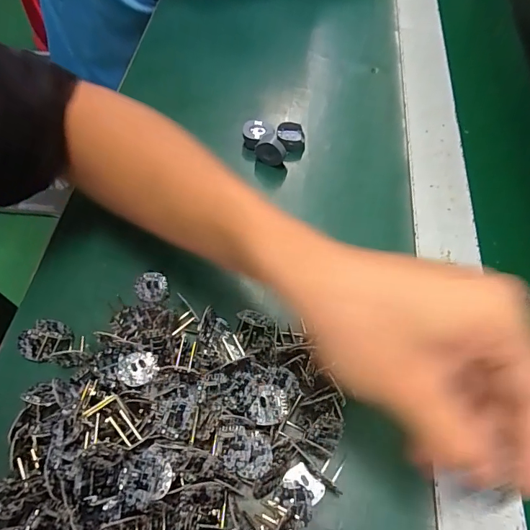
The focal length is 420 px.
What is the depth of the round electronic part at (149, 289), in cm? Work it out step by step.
Edge pixels: (134, 287), (168, 287)
Real span ≈ 2.5 cm
Span in the image = 168 - 134 = 34 px
Depth = focal length * real span / span in the image = 420 * 2.5 / 34 = 30.9 cm
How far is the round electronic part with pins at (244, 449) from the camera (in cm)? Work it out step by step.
Edge pixels: (216, 453), (272, 453)
Real span ≈ 3.2 cm
Span in the image = 272 - 216 = 56 px
Depth = focal length * real span / span in the image = 420 * 3.2 / 56 = 24.0 cm
